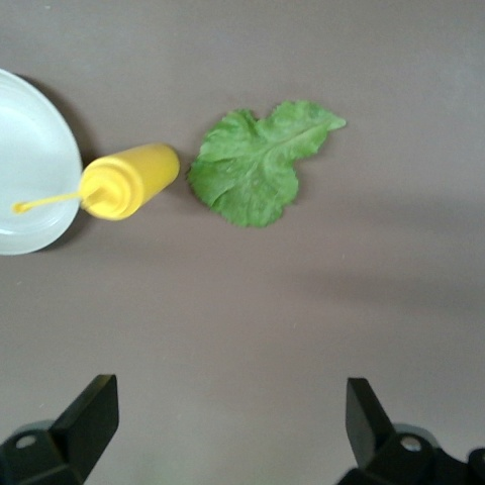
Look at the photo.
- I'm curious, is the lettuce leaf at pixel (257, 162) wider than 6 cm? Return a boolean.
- True
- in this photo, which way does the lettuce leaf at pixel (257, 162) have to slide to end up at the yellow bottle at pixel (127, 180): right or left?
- Left.
